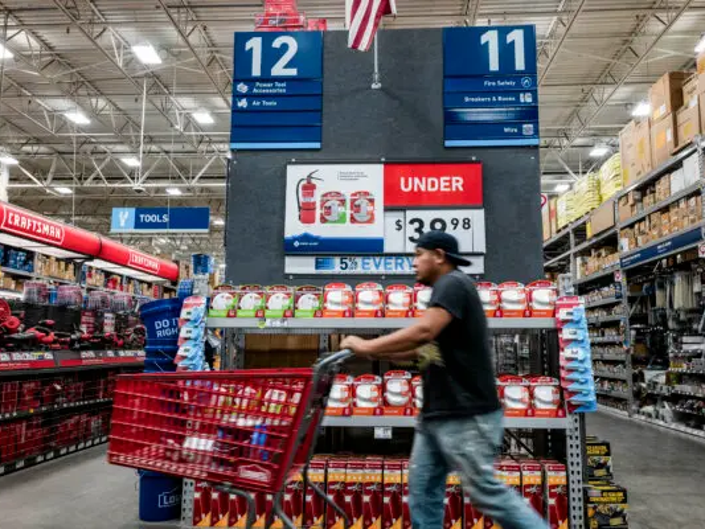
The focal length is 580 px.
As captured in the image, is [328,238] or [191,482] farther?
[328,238]

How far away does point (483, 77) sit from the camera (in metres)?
4.00

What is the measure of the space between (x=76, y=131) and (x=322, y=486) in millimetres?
16820

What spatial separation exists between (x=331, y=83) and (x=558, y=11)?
28.1ft

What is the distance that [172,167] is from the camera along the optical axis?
20235mm

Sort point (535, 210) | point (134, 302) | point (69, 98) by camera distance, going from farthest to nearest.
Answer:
point (69, 98)
point (134, 302)
point (535, 210)

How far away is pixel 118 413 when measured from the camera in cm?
243

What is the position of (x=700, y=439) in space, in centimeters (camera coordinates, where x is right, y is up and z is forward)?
(420, -212, 698)

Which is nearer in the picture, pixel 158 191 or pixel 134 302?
pixel 134 302

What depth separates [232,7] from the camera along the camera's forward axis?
11278mm

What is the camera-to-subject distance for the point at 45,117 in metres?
16.5

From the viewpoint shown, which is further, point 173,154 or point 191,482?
point 173,154

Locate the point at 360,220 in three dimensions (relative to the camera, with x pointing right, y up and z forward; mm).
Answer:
(53, 297, 3906)

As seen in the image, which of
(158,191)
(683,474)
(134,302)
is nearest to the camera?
(683,474)

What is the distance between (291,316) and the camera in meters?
3.27

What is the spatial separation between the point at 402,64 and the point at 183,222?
10441 millimetres

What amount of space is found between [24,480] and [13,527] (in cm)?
141

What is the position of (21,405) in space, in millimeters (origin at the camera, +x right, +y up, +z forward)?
(-2981, -1270, 5306)

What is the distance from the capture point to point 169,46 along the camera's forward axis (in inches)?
511

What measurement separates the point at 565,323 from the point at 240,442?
70.3 inches

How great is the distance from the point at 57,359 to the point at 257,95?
3.43 m

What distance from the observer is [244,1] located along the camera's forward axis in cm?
1101

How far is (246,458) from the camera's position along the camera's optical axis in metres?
2.21
